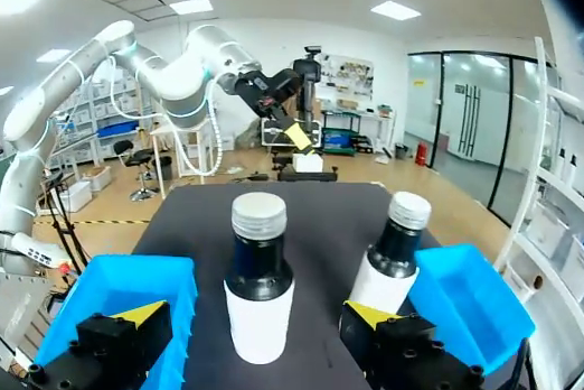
> Planning a pinch grasp on the bottle @ x=261, y=279: how wide is it?
5.6 cm.
> Please tell me the depth of the bottle @ x=261, y=279 as seen from the camera.
18.0 cm.
